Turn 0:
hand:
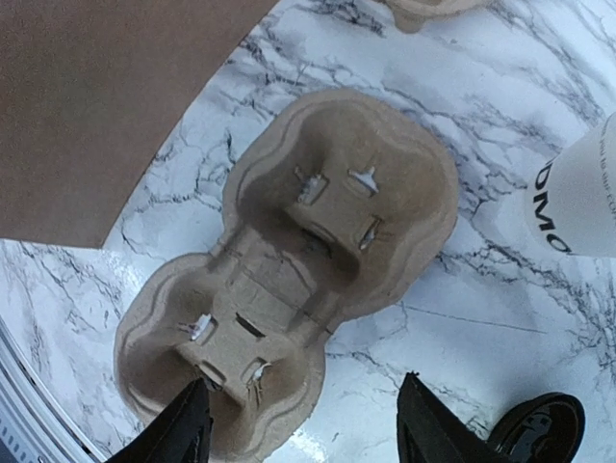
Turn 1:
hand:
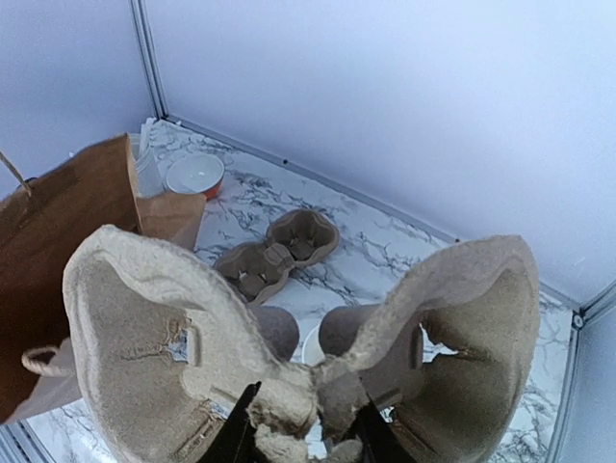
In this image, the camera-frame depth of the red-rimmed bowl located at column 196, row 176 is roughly 0.648m.
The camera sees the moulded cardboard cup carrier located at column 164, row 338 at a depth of 0.117m.
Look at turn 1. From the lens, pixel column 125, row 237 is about 0.082m away.
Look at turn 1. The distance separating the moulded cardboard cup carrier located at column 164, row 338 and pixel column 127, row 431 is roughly 0.046m.
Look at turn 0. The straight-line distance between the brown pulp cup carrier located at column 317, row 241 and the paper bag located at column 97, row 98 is 0.145m.
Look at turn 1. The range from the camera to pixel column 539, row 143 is 0.400m.
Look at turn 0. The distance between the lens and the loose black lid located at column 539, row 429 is 0.165m.
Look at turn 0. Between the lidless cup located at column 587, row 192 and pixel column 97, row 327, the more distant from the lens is pixel column 97, row 327.
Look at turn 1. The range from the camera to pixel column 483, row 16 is 0.333m.
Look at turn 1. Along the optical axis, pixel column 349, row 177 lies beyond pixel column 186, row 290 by 0.600m.
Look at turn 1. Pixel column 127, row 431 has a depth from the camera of 0.106m.
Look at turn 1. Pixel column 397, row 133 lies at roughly 0.543m from the camera.
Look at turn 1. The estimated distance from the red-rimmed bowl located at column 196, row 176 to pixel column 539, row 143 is 0.624m.
